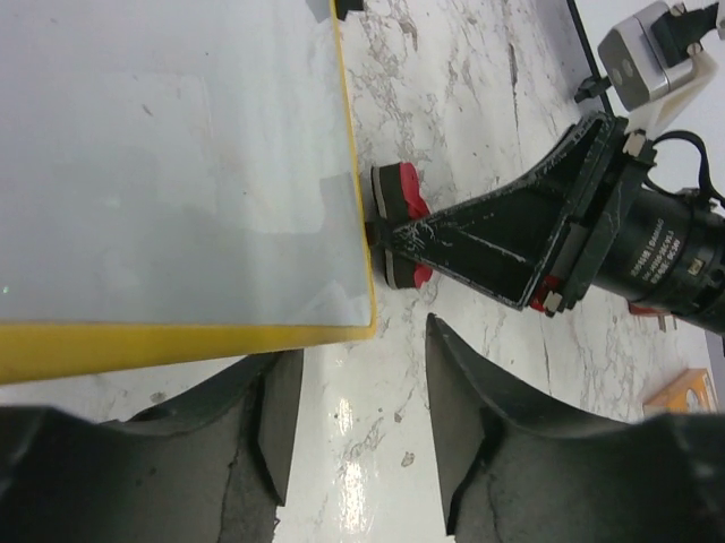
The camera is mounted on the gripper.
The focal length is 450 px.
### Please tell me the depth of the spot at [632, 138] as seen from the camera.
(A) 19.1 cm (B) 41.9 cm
(A) 19.1 cm

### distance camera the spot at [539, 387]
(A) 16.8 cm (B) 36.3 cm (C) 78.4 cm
(B) 36.3 cm

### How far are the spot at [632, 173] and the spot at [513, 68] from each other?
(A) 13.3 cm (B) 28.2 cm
(B) 28.2 cm

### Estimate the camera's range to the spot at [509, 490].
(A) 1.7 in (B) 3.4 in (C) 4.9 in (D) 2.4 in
(D) 2.4 in

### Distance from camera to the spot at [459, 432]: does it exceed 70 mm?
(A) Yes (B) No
(A) Yes

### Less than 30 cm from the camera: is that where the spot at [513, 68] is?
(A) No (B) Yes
(A) No

